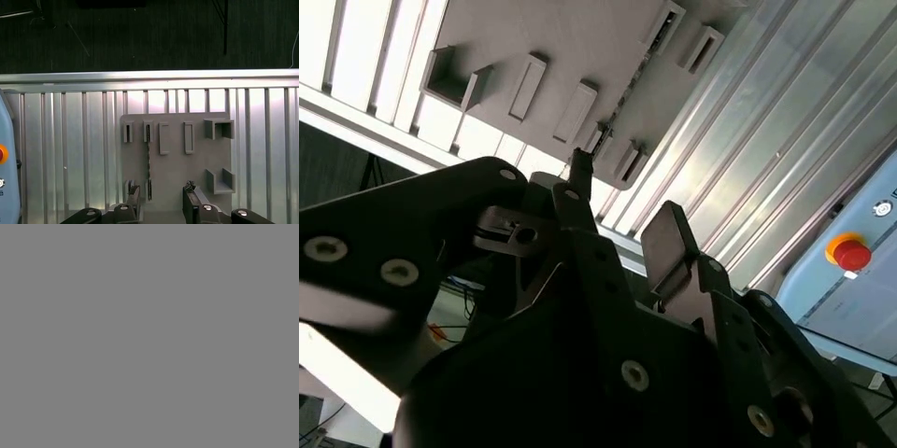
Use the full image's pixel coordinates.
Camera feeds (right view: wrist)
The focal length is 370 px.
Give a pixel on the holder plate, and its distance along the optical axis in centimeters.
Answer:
[532, 28], 29.7 centimeters

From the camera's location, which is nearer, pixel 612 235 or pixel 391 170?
pixel 612 235

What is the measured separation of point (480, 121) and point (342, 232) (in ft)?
0.970

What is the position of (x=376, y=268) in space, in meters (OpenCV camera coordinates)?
(-0.038, 0.008, 0.064)

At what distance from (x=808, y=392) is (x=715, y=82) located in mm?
285

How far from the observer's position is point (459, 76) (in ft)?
1.037

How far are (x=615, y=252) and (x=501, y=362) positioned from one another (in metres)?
0.040

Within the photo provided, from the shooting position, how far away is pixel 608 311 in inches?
2.94

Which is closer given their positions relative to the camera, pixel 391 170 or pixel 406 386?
pixel 406 386

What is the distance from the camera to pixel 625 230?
398 mm

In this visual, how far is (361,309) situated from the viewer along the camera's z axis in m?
0.061

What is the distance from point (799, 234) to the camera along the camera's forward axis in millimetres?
396

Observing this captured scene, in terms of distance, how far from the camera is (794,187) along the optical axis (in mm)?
370

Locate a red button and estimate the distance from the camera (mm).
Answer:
(850,252), 344 mm

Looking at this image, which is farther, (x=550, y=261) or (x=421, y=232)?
(x=550, y=261)

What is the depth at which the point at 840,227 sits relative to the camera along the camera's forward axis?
1.154 feet

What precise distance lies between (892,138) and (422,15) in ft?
1.417

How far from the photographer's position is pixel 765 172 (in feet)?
1.191

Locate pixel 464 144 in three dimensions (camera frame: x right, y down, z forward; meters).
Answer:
(-0.127, -0.074, 0.354)
